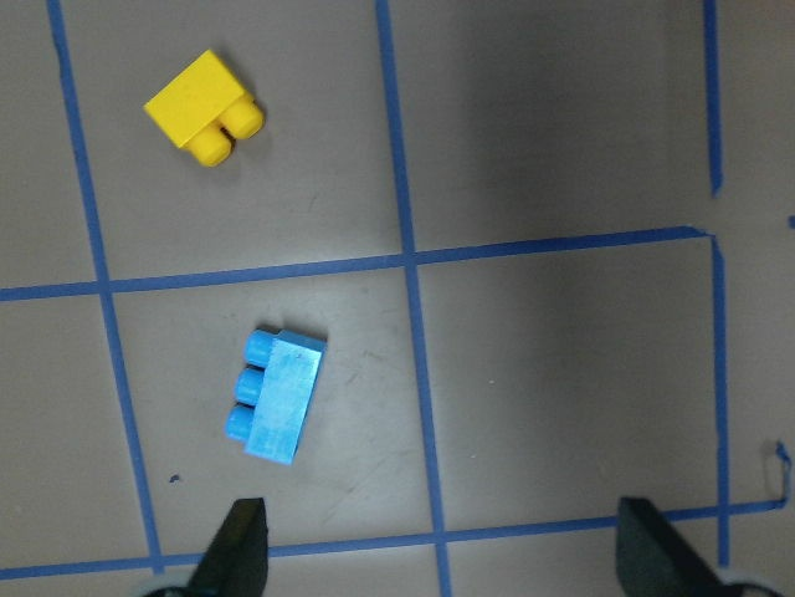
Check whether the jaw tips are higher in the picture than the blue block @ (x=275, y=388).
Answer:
No
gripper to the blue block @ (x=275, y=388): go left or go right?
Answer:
Left
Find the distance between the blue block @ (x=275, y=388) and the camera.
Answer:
17.1 inches
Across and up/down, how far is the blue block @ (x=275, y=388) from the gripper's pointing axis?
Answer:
Left: 4.3 inches, down: 1.6 inches
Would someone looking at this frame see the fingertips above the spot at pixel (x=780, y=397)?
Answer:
No
